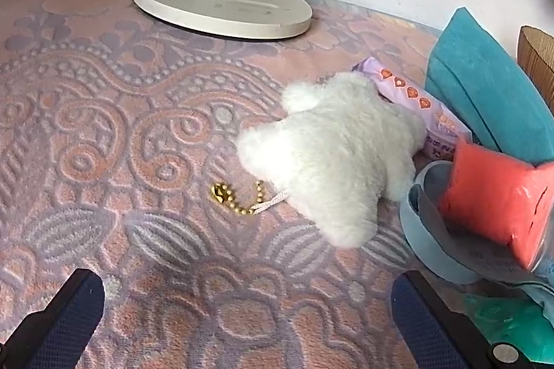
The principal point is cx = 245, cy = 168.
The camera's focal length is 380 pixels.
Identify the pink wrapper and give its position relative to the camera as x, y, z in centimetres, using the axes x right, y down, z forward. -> 10.0, -3.4, 19.5
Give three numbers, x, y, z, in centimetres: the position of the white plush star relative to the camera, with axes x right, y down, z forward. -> 4.0, -0.7, 16.3
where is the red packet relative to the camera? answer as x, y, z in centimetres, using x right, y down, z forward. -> 12.0, 1.4, 14.6
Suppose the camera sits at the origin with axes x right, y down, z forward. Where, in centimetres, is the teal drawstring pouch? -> 13.3, -4.3, 17.2
